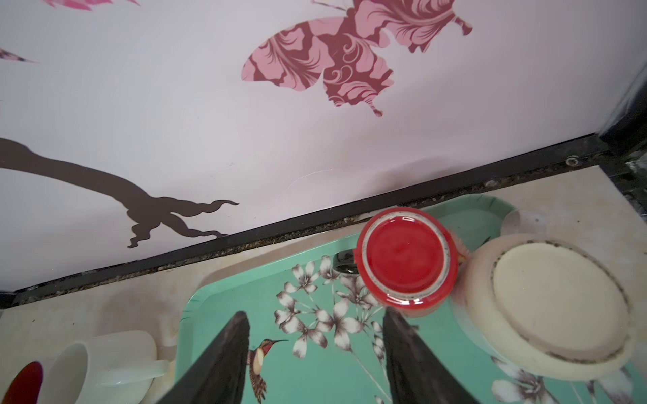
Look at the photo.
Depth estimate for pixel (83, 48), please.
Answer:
0.161 metres
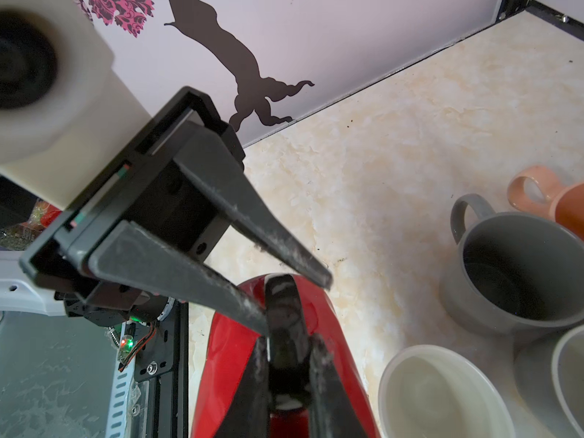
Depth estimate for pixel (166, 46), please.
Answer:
0.398 metres
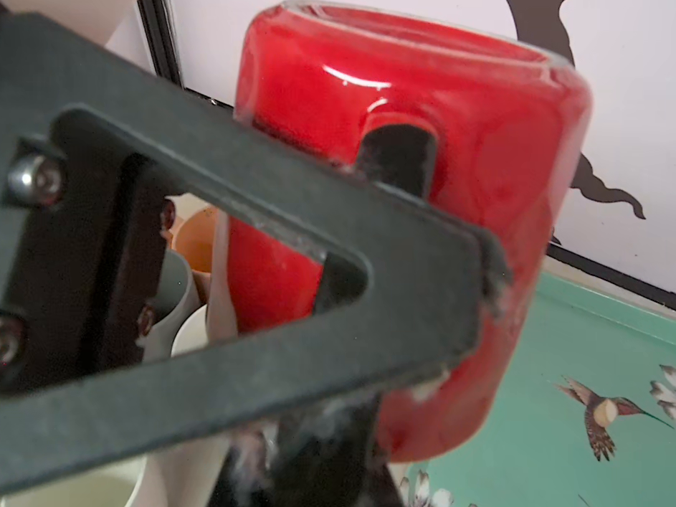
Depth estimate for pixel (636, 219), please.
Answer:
0.509 metres
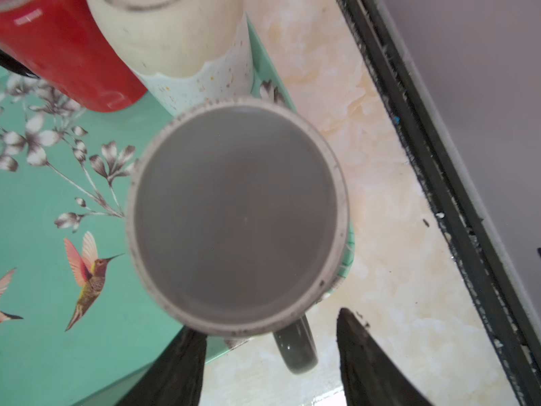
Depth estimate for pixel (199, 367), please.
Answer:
0.088 metres
